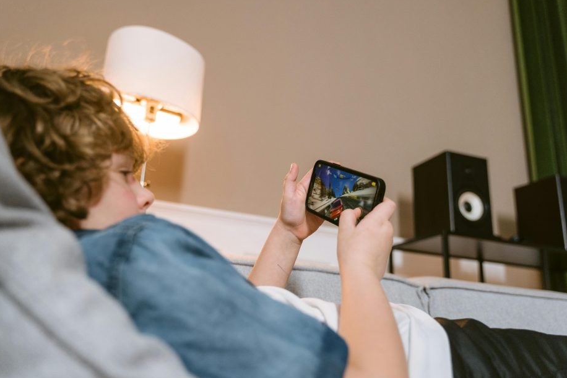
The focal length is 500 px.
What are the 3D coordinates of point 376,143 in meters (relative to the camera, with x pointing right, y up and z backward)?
(0.43, 0.21, -2.32)

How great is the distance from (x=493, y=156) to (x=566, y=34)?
74cm

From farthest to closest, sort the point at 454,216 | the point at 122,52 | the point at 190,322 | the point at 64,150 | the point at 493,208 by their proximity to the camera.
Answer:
the point at 493,208, the point at 454,216, the point at 122,52, the point at 64,150, the point at 190,322

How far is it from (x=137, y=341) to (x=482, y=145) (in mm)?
2532

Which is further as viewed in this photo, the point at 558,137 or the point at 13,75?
the point at 558,137

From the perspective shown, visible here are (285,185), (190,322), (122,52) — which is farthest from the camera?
(122,52)

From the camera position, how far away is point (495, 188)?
257 centimetres

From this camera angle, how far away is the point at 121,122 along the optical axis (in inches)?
26.9

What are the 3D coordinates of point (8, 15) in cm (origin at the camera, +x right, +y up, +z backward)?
(-99, 62, -175)

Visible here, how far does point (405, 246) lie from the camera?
2.15m

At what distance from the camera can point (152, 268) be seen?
450mm

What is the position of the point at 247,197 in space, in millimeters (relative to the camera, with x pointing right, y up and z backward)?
(-147, -33, -2008)

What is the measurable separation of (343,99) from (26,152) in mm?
1870

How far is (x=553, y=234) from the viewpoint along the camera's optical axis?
2.13 m

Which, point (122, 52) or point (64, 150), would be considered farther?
point (122, 52)

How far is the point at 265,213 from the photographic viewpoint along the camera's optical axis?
6.68 feet

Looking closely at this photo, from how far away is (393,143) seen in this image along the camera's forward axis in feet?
7.75

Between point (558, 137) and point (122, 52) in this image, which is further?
point (558, 137)

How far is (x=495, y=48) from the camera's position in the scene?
2.83m

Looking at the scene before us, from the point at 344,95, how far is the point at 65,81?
5.83 ft

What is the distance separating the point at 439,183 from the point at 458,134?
655mm

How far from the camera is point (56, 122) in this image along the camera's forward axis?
1.93ft

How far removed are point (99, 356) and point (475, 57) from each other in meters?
2.79
